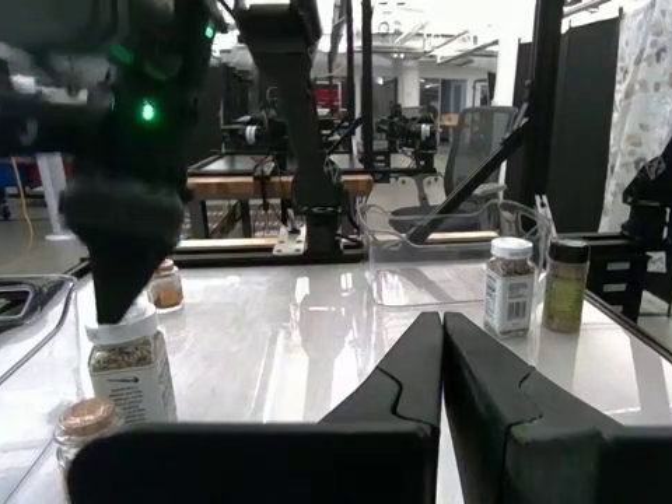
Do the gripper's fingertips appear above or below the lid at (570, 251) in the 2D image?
The gripper's fingertips appear below the lid at (570, 251) in the 2D image.

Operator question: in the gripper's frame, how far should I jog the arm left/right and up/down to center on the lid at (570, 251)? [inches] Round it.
The alignment correction needed for the lid at (570, 251) in the gripper's frame is 7 inches right and 5 inches down.

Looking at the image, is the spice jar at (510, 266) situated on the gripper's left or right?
It's right for the spice jar at (510, 266).

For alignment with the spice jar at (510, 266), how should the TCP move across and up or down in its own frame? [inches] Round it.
Move the gripper 4 inches right and 5 inches down.

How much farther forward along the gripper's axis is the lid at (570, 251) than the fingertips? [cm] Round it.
39 centimeters or so.

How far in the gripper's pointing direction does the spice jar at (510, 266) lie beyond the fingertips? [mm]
375 millimeters or so.

